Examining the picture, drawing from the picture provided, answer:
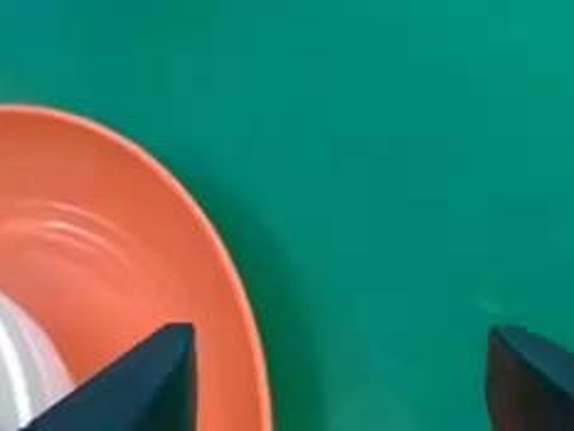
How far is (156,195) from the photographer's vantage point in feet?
0.88

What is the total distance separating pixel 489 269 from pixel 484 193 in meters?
0.03

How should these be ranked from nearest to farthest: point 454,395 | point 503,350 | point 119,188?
1. point 503,350
2. point 454,395
3. point 119,188

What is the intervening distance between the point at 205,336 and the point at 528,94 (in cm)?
13.1

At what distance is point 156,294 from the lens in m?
0.28

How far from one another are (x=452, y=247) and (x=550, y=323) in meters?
0.04

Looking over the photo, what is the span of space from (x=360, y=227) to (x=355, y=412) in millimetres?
60

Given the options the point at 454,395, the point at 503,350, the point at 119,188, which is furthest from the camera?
the point at 119,188

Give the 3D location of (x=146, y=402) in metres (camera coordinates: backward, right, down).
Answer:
(-0.079, -0.014, 0.018)

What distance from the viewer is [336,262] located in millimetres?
269

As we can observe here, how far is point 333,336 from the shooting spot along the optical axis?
263 mm

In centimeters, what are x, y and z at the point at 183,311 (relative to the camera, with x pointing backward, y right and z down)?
(-27.1, -3.5, 3.2)

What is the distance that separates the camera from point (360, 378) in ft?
0.84

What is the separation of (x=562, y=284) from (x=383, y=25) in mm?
110

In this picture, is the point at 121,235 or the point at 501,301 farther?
the point at 121,235

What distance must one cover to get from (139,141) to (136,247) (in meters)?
0.05

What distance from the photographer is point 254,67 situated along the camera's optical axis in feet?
0.98

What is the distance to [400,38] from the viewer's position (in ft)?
0.93

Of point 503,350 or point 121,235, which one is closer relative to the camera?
point 503,350

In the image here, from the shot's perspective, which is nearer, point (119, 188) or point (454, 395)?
point (454, 395)

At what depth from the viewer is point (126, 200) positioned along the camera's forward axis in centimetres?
28.2

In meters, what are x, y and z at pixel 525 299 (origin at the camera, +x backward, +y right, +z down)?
(-0.245, 0.073, 0.026)

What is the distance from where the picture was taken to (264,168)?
0.29 meters
